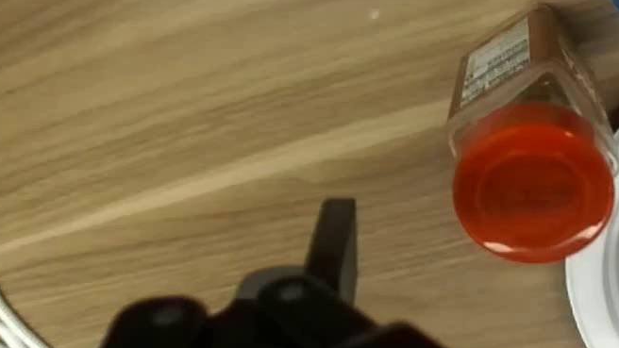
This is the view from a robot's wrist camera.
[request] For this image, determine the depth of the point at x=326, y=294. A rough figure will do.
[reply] 12cm.
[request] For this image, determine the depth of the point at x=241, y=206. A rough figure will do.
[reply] 34cm.
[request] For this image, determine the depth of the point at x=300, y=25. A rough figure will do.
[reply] 29cm.
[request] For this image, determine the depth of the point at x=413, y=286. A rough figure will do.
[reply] 34cm.
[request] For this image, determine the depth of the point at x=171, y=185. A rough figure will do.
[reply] 35cm.
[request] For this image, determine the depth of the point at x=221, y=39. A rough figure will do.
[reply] 30cm.
